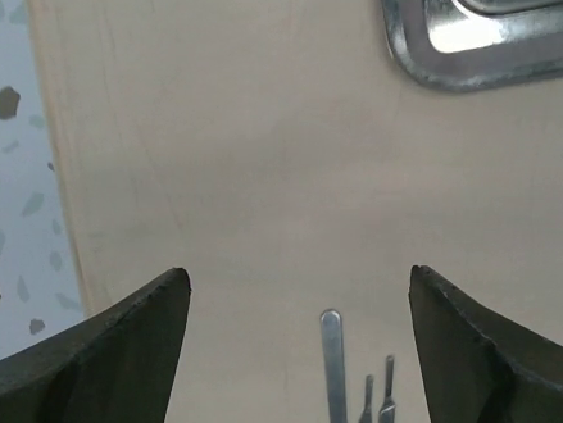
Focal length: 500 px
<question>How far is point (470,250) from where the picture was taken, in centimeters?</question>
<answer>~26.7 centimeters</answer>
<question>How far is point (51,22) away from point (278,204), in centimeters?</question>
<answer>~15.7 centimeters</answer>
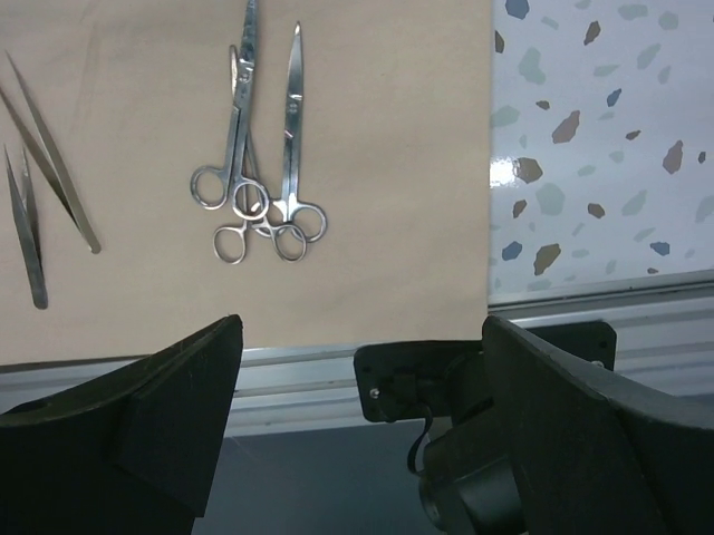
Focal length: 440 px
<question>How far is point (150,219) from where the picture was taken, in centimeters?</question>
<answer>~30.8 centimeters</answer>
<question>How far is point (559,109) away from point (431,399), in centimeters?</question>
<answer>~23.2 centimeters</answer>
